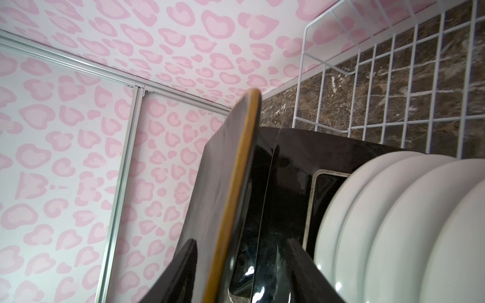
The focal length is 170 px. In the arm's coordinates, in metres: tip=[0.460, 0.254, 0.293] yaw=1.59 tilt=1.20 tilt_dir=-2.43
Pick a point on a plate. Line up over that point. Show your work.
Plate: pixel (384, 188)
Spot straight below the gripper: (342, 238)
Error right in the picture ≈ 0.030 m
Error up in the picture ≈ 0.037 m
Picture right, in the arm's axes = (cos(yaw), sin(yaw)) = (cos(1.59), sin(1.59)) = (-0.019, 1.000)
Picture up, in the arm's axes = (-sin(yaw), cos(yaw)) = (-1.000, -0.019)
Move = error right * picture right + error up * picture up = 0.030 * (-0.019, 1.000) + 0.037 * (-1.000, -0.019) = (-0.038, 0.029) m
Goal = tip + move = (0.460, 0.254) + (-0.038, 0.029) = (0.422, 0.283) m
Distance to move = sqrt((-0.038)^2 + 0.029^2) = 0.048 m
Already lined up (within 0.02 m)? 0.048 >= 0.02, so no
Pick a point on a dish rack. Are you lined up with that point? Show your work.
Dish rack: pixel (354, 129)
Spot straight below the gripper: (342, 238)
Error right in the picture ≈ -0.049 m (measured in the arm's xy plane; from this camera angle, the point appears right of the landing spot)
Error up in the picture ≈ 0.163 m
Picture right, in the arm's axes = (cos(yaw), sin(yaw)) = (cos(1.59), sin(1.59)) = (-0.019, 1.000)
Picture up, in the arm's axes = (-sin(yaw), cos(yaw)) = (-1.000, -0.019)
Move = error right * picture right + error up * picture up = -0.049 * (-0.019, 1.000) + 0.163 * (-1.000, -0.019) = (-0.162, -0.052) m
Goal = tip + move = (0.460, 0.254) + (-0.162, -0.052) = (0.298, 0.202) m
Distance to move = sqrt((-0.162)^2 + (-0.052)^2) = 0.170 m
Lined up (within 0.02 m)? 0.170 >= 0.02, so no
